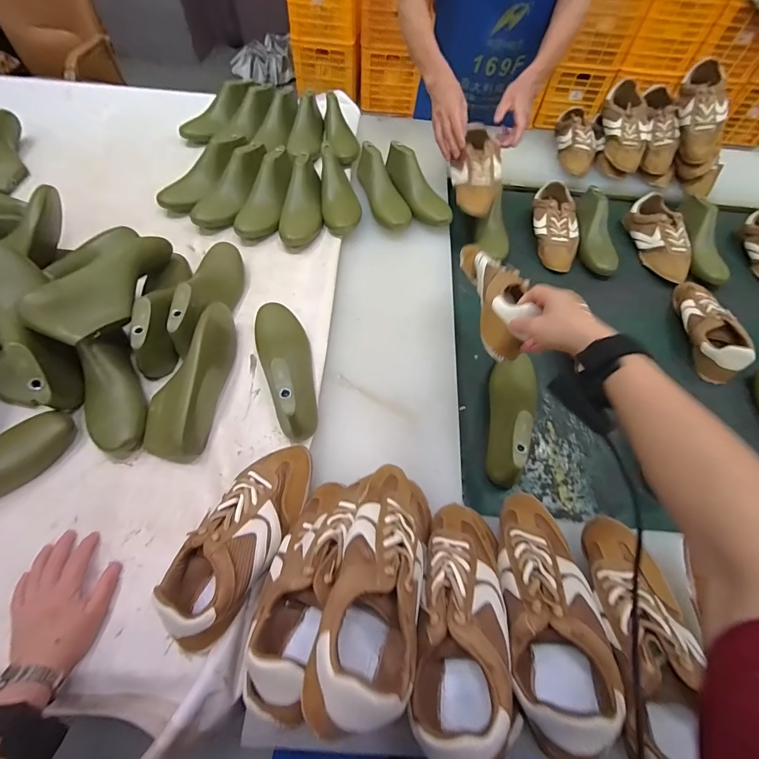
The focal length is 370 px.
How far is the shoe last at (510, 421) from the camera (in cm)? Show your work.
Opposite edges: (515, 359), (509, 488)
Real span parallel to the image plane ≈ 20.6 cm
Span in the image = √((515 - 509)² + (488 - 359)²) = 129 px
Depth = focal length · real span / span in the image = 370 · 20.6 / 129 = 59.1 cm
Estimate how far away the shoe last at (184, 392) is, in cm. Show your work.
Opposite edges: (219, 302), (165, 460)
Real span parallel to the image plane ≈ 24.9 cm
Span in the image = √((219 - 165)² + (460 - 302)²) = 167 px
Depth = focal length · real span / span in the image = 370 · 24.9 / 167 = 55.2 cm
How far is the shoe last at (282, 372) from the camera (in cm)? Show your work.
Opposite edges: (267, 303), (309, 438)
Real span parallel to the image plane ≈ 21.8 cm
Span in the image = √((309 - 267)² + (438 - 303)²) = 141 px
Depth = focal length · real span / span in the image = 370 · 21.8 / 141 = 57.2 cm
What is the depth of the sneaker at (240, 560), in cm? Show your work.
Opposite edges: (300, 445), (175, 641)
Real span parallel to the image plane ≈ 28.4 cm
Span in the image = √((300 - 175)² + (641 - 445)²) = 232 px
Depth = focal length · real span / span in the image = 370 · 28.4 / 232 = 45.3 cm
